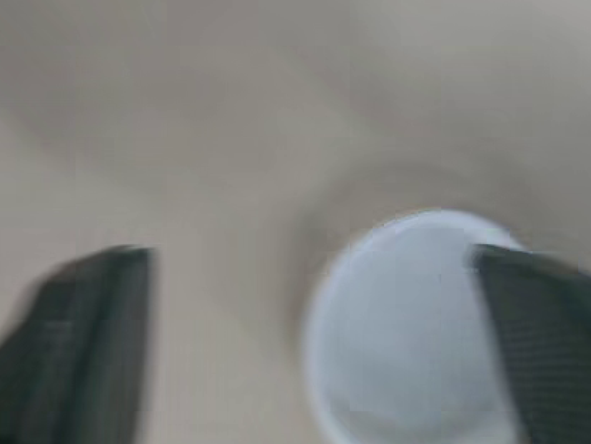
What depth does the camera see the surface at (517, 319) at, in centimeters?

The surface at (517, 319) sits about 9.0 cm away.

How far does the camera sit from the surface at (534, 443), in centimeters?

Its depth is about 8.3 cm.

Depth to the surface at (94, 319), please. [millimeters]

Roughly 66 mm.

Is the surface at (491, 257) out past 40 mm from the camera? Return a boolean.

True

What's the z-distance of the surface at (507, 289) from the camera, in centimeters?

Roughly 9.3 cm.

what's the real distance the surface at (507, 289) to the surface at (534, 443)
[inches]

approx 0.9 in

